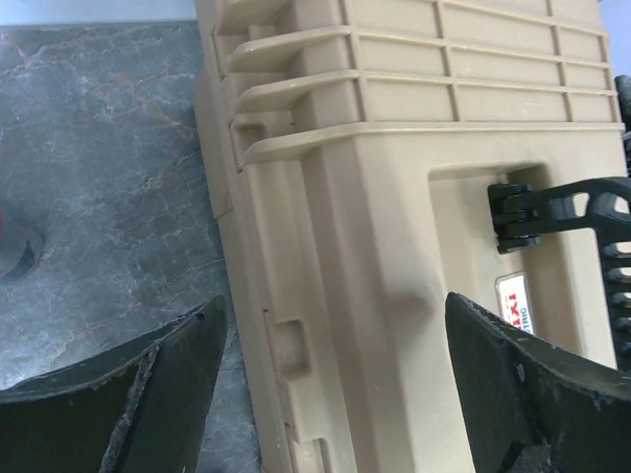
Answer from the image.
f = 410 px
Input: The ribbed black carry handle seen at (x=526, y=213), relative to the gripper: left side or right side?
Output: Right.
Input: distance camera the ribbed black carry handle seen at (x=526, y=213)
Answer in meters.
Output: 0.193 metres.
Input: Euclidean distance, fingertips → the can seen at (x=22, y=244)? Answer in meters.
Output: 0.176 metres.
